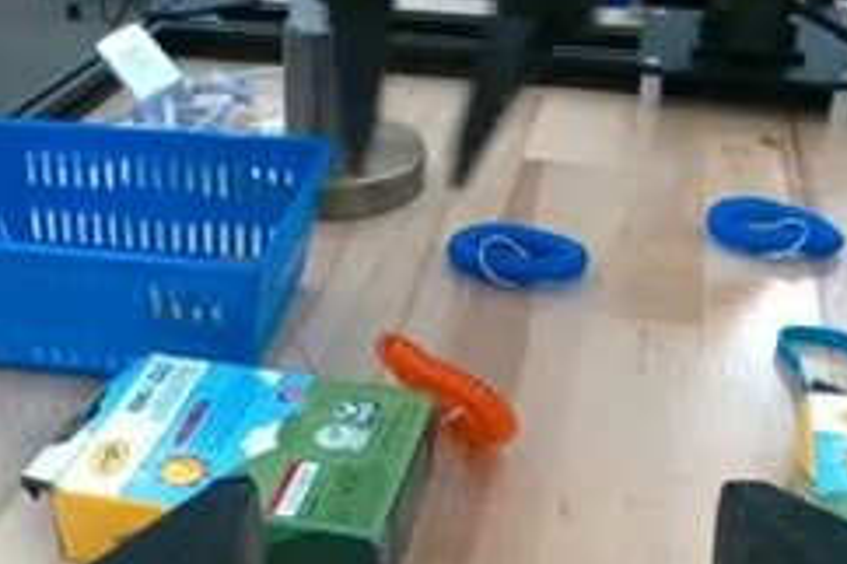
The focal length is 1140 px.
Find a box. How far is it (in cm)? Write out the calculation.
Pixel: (194, 422)
Edge pixels: (55, 444), (414, 504)
Span in pixels = √((414 - 55)² + (504 - 444)²) = 364 px
Actual span ≈ 10.8 cm
Distance = focal length × actual span / span in pixels = 1140 × 10.8 / 364 = 33.8 cm
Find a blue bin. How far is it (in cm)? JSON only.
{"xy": [71, 285], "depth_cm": 37.9}
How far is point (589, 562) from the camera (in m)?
0.331
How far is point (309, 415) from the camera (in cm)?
34.6
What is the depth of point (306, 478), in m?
0.319
